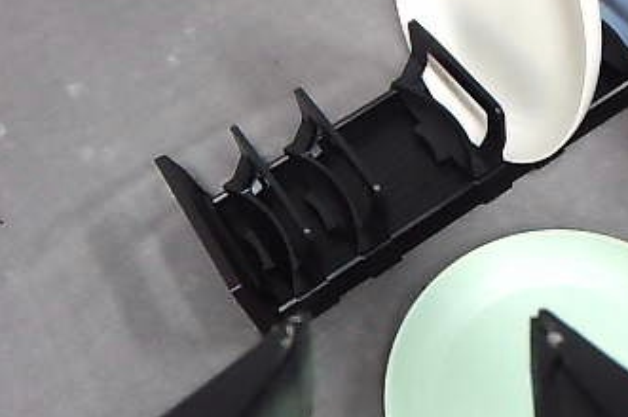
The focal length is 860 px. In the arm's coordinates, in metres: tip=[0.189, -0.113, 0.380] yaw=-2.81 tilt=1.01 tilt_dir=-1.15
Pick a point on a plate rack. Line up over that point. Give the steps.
Plate rack: at (369, 186)
Spot straight below the gripper: below the image
Gap right in the image ~ -0.078 m
Gap up in the image ~ 0.250 m
Image right, in the arm's axes = (cos(yaw), sin(yaw)) = (cos(-2.81), sin(-2.81)) = (-0.946, -0.326)
Image up, in the arm's axes = (-sin(yaw), cos(yaw)) = (0.326, -0.946)
Move = gap right * image right + gap up * image up = -0.078 * (-0.946, -0.326) + 0.250 * (0.326, -0.946) = (0.155, -0.211) m
New position = tip + move = (0.189, -0.113) + (0.155, -0.211) = (0.344, -0.324) m
Distance to move = sqrt(0.155**2 + (-0.211)**2) = 0.262 m
Lined up before the move (within 0.02 m)? 0.262 >= 0.02, so no
